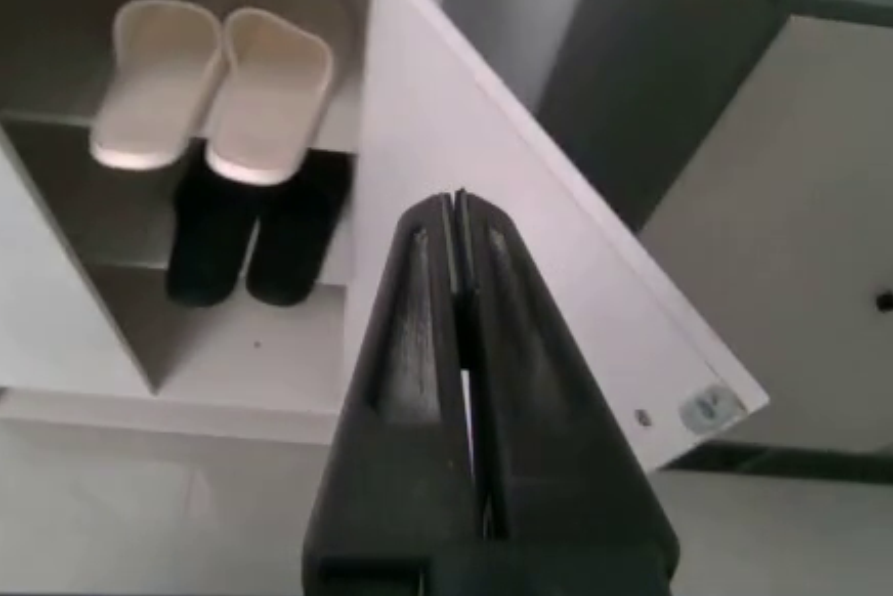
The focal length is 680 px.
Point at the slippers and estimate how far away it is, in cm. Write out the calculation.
Position in the image: (269, 101)
Endpoints: (228, 73), (333, 87)
Size in pixels = sqrt((333 - 228)**2 + (87 - 73)**2) = 106 px
Physical size ~ 9.2 cm
Distance from the camera = focal length * physical size / size in pixels = 680 * 9.2 / 106 = 59.0 cm
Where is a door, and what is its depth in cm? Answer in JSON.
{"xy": [635, 295], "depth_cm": 26.3}
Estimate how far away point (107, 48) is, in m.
0.605
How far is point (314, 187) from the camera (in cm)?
81.6
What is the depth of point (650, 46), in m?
0.536
